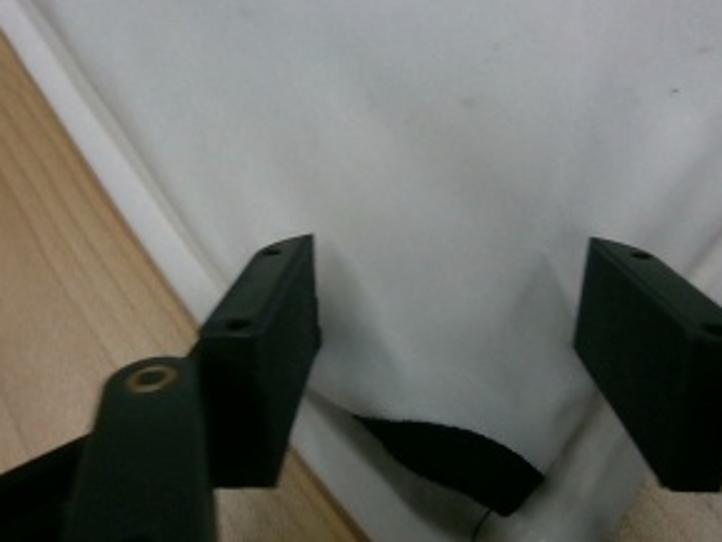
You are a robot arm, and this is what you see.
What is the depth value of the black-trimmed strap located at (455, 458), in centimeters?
roughly 8.9 centimeters

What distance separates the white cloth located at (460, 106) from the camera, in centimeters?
roughly 13.0 centimeters

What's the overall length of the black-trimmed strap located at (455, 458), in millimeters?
roughly 28 millimeters

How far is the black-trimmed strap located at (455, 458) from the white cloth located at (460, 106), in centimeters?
roughly 8.0 centimeters

